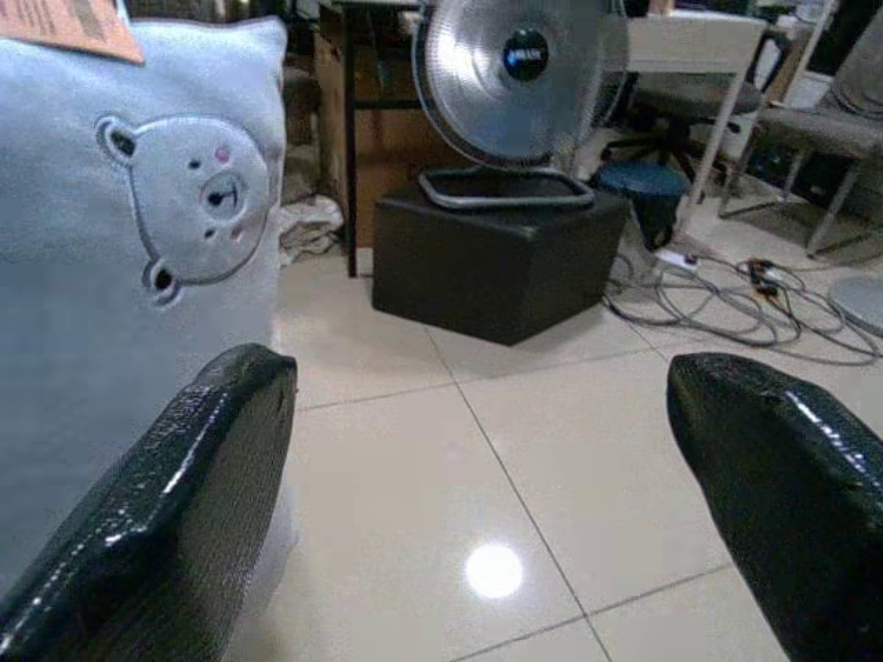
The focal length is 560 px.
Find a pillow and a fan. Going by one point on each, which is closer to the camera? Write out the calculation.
Pillow: pixel (142, 171), depth ≈ 28.0 cm
Fan: pixel (516, 76), depth ≈ 106.0 cm
Comparison: 28.0 < 106.0
Closer to the camera: pillow
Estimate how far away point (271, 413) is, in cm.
8.8
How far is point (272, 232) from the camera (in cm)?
36.5
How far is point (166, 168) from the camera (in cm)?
28.9
